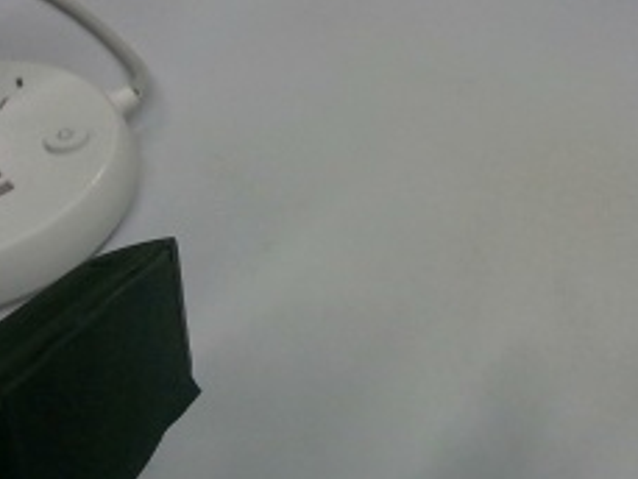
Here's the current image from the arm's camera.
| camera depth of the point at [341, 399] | 20.6 cm |
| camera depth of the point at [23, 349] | 6.8 cm |
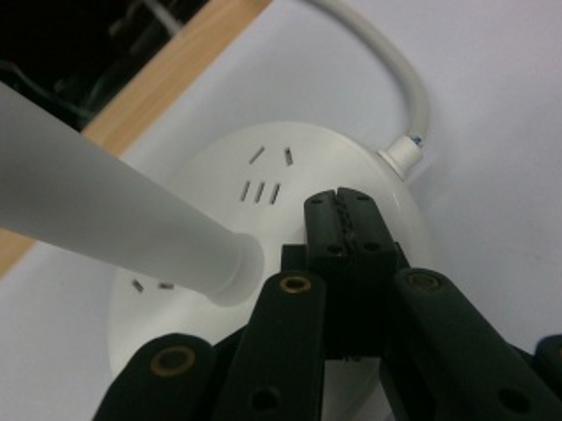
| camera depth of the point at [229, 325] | 11.9 cm |
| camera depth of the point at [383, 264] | 7.5 cm |
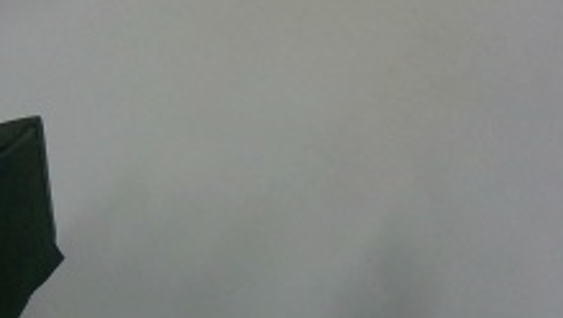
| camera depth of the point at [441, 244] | 18.9 cm |
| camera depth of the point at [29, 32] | 22.6 cm |
